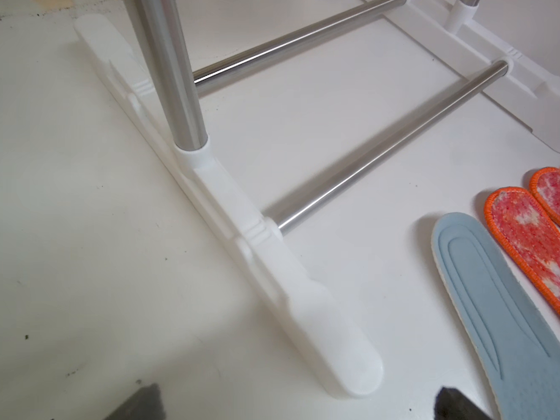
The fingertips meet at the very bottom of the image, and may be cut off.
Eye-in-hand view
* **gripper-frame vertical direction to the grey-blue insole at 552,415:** Down.
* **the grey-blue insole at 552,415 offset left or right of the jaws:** Right 183 millimetres.
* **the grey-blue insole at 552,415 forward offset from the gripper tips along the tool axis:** 67 millimetres.
